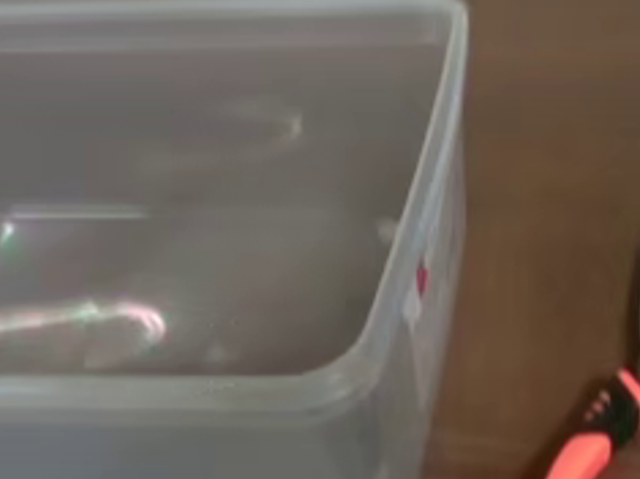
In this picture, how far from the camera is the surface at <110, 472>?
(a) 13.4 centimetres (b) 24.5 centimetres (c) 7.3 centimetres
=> (b) 24.5 centimetres
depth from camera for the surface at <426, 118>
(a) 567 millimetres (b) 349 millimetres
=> (b) 349 millimetres
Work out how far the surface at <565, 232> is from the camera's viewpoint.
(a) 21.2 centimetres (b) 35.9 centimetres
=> (b) 35.9 centimetres
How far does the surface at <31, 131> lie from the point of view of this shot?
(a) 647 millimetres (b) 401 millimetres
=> (b) 401 millimetres
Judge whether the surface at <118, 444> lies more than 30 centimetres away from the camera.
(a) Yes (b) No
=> (b) No
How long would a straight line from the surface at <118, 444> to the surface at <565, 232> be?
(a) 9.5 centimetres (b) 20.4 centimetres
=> (b) 20.4 centimetres
